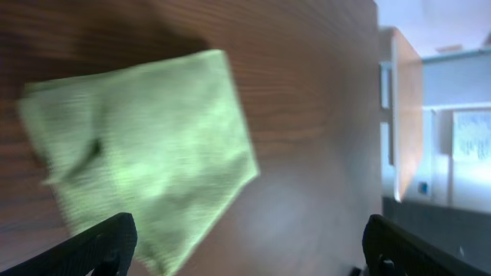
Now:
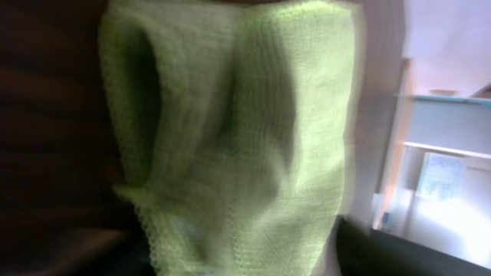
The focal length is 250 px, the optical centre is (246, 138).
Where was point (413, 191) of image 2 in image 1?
[450, 155]
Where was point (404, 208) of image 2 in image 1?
[444, 175]
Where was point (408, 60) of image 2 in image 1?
[391, 29]
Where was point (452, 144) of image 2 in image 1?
[476, 98]
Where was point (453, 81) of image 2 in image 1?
[451, 37]
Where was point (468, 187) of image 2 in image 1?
out of view
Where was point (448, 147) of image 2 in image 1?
[472, 102]
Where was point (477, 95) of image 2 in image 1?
[487, 42]
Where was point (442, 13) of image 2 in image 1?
out of view
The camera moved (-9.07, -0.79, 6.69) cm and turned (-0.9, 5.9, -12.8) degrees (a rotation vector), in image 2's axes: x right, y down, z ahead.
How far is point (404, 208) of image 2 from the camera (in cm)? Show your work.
Same point in image 1: (444, 175)
Lens distortion: small
Without the rotation = (444, 175) rotated by (0.9, -5.9, 12.8) degrees = (393, 206)
Disparity in x = 393 - 404 = -11 px
Pixels from centre = 393 - 246 = 147 px
Depth = (focal length * move right - pixels from centre * move ahead) / disparity = (250 * (-9.07) - 147 * 6.69) / (-11) = (-2267.5 - 983.43) / (-11) = -3250.93 / (-11) = 295.5 cm
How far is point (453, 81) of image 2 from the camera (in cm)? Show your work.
Same point in image 1: (451, 37)
Lens distortion: small
Without the rotation = (451, 37) rotated by (0.9, -5.9, 12.8) degrees = (428, 82)
Disparity in x = 428 - 453 = -25 px
Pixels from centre = 428 - 246 = 182 px
Depth = (focal length * move right - pixels from centre * move ahead) / disparity = (250 * (-9.07) - 182 * 6.69) / (-25) = (-2267.5 - 1217.58) / (-25) = -3485.08 / (-25) = 139.4 cm
